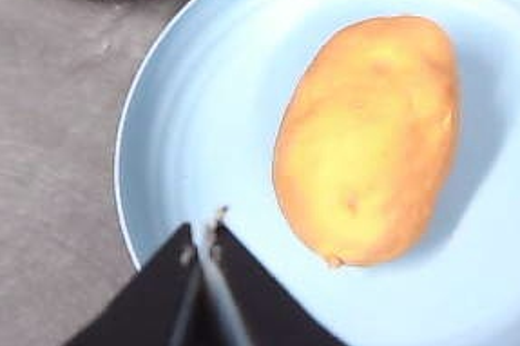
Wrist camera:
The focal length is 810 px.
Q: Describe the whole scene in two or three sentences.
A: A yellow-brown potato rests on a light blue plate, which sits on a grey surface. The dark tips of a gripper reach in from the bottom of the view, to the left of the potato.
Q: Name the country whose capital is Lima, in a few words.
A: Peru
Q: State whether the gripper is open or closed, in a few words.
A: Closed, or nearly so.
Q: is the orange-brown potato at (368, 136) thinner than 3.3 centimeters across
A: No.
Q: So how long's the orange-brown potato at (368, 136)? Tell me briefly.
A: The estimated length of the orange-brown potato at (368, 136) is 8.8 centimeters.
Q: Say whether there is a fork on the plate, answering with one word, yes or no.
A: No
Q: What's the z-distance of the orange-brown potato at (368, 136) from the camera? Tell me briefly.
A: The distance from the camera to the orange-brown potato at (368, 136) is 26.9 centimeters.
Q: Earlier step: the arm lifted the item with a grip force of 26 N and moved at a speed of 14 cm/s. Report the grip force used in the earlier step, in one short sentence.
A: The grip force was 26 N.
